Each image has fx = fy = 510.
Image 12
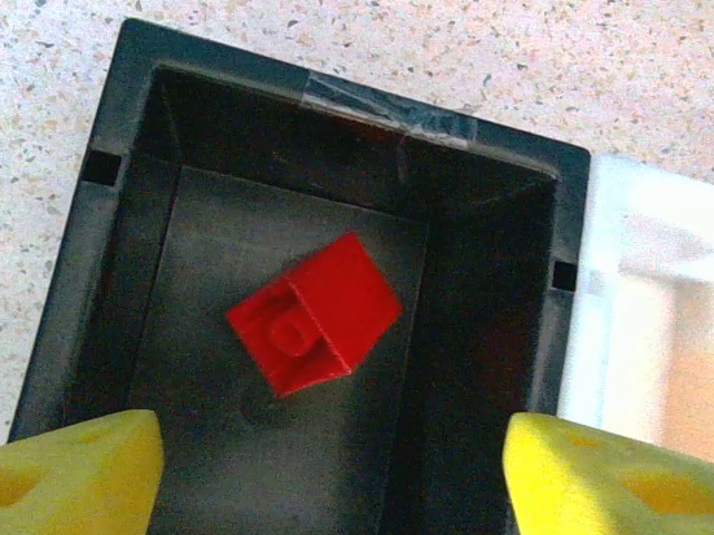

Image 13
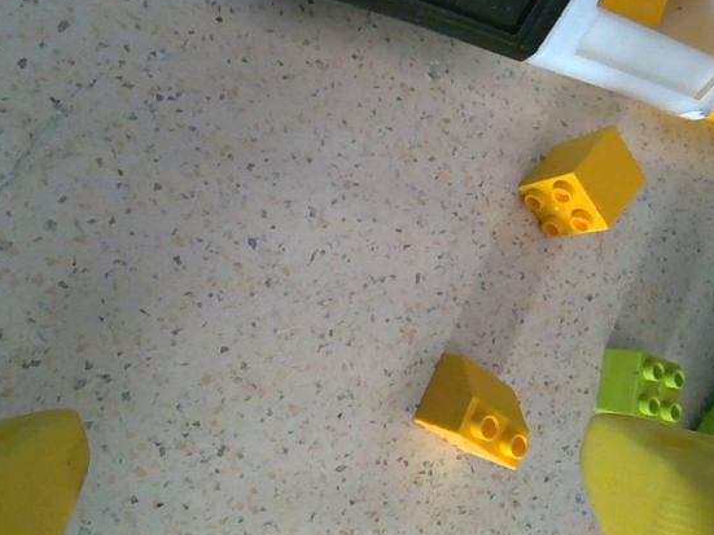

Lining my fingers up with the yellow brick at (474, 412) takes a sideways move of 5 cm to the right.
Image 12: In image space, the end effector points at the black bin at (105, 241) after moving up.
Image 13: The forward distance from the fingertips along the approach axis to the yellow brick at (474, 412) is 7 cm.
